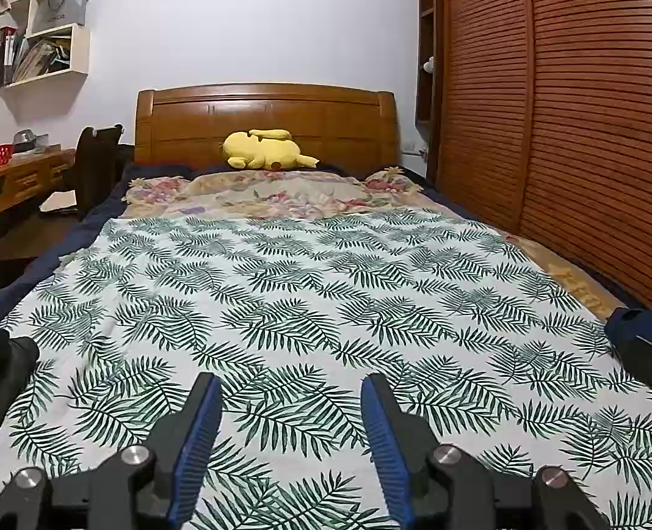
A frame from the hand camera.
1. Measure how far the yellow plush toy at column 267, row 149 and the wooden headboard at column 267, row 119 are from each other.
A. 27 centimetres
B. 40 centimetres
A
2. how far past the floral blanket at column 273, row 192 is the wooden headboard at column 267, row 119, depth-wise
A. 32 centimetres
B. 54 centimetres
A
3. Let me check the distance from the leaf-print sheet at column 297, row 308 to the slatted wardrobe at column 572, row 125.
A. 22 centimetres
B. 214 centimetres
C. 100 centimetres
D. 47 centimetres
C
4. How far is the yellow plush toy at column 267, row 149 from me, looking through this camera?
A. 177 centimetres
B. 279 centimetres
A
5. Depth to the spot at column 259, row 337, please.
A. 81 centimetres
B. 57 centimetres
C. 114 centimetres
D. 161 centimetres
B
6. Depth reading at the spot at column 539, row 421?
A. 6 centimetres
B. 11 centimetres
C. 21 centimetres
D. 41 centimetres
D
